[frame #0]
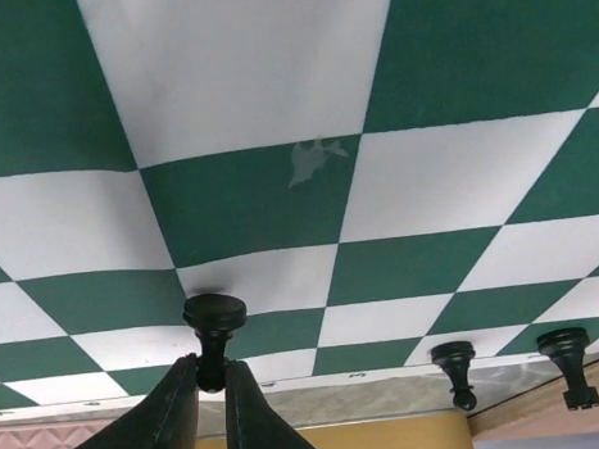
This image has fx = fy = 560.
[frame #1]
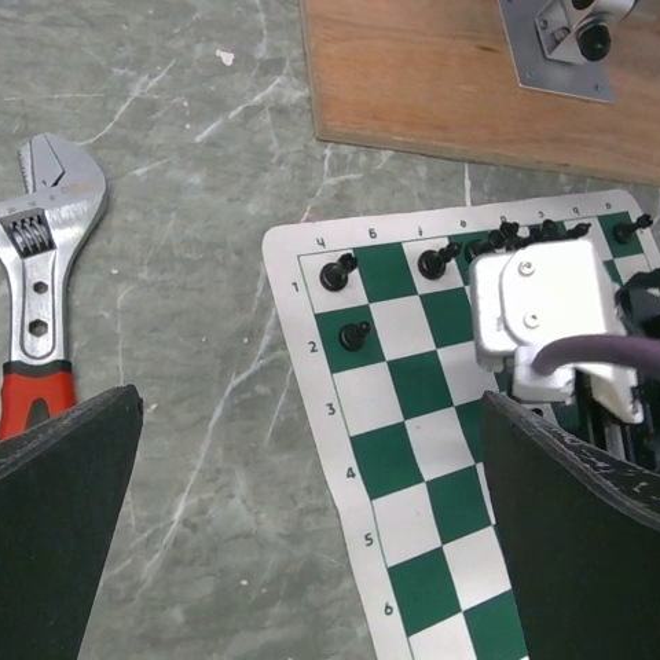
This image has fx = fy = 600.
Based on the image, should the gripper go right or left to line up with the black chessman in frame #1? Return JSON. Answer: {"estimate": "right"}
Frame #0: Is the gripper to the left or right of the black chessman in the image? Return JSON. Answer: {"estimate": "left"}
